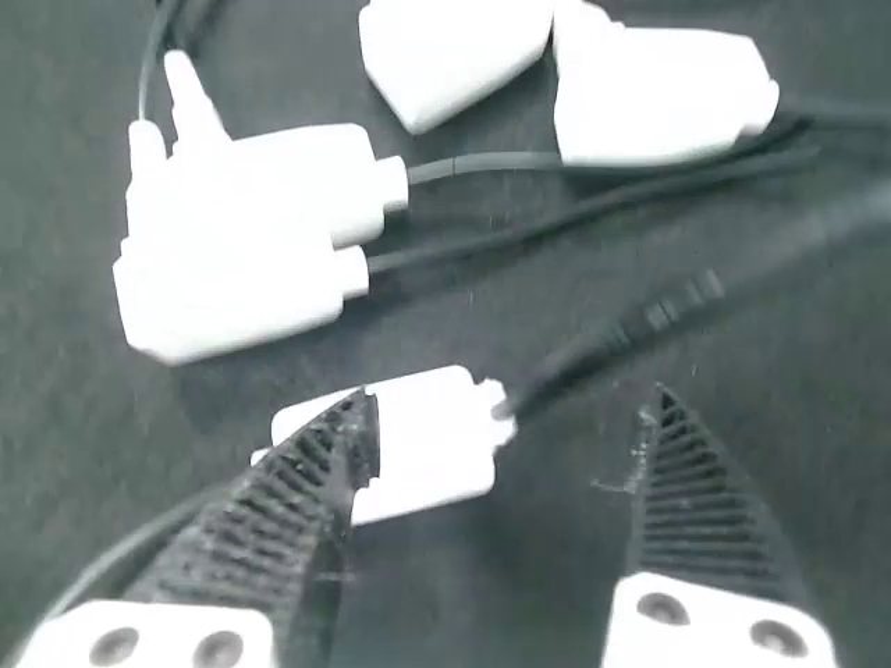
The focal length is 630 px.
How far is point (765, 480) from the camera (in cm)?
16.5
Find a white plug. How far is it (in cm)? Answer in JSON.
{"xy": [648, 96], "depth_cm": 16.2}
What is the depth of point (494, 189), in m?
0.178
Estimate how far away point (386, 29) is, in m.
0.164
